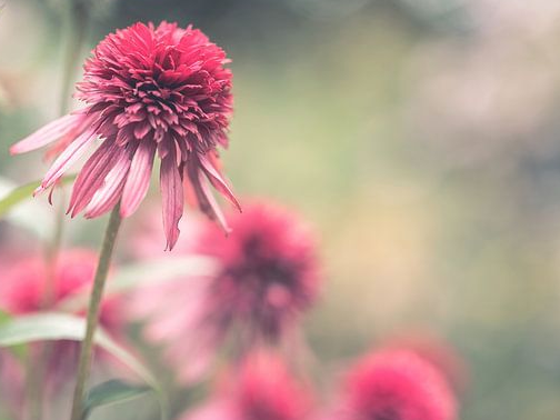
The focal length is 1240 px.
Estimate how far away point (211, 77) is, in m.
0.43
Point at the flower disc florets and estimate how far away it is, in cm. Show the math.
Pixel: (145, 122)
Edge pixels: (87, 216), (202, 33)
Apparent span = sqrt((202 - 87)**2 + (216 - 33)**2) = 216 px
Actual span ~ 7.5 cm
Distance from the camera = focal length * actual span / apparent span = 1240 * 7.5 / 216 = 43.1 cm
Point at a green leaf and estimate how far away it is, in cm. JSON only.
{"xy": [47, 332], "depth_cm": 44.2}
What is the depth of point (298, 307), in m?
0.63
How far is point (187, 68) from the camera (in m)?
0.43
